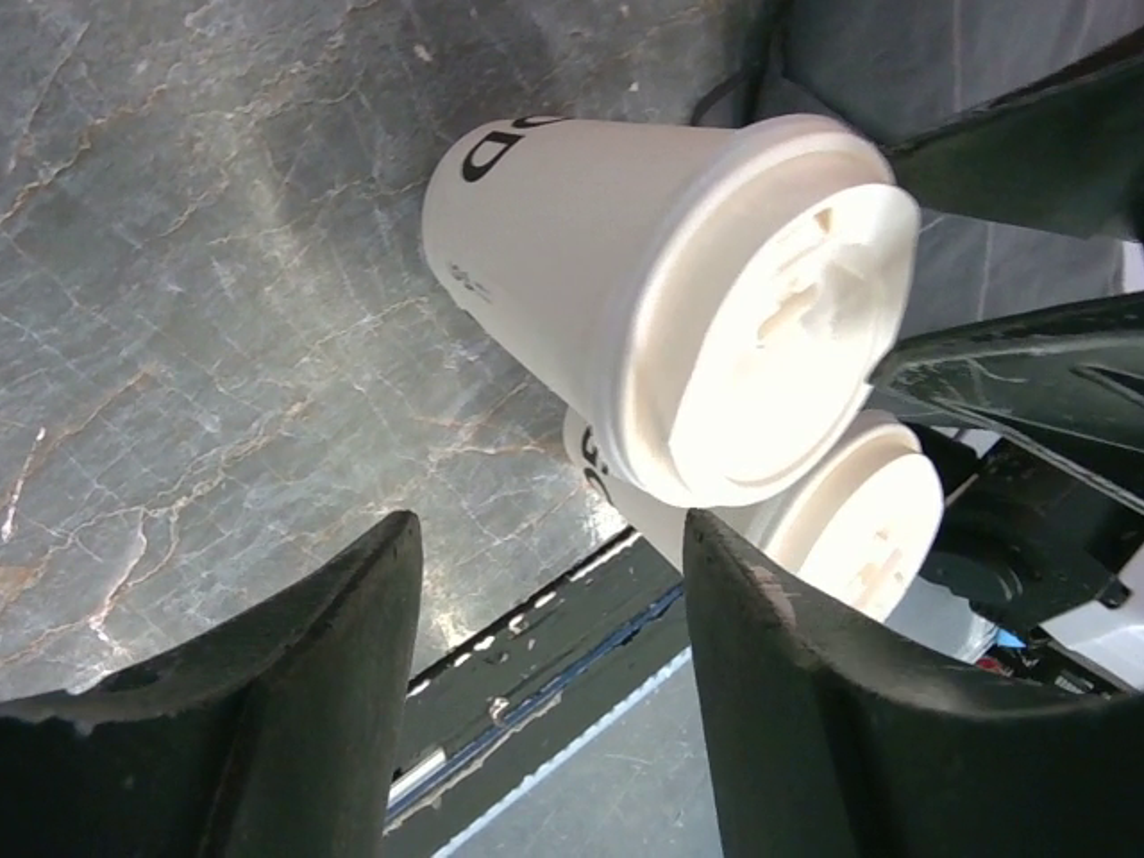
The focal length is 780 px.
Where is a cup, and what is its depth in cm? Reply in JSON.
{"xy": [676, 260], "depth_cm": 14.5}
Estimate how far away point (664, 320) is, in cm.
14.8
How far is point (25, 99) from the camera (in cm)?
16.5
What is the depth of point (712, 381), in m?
0.15
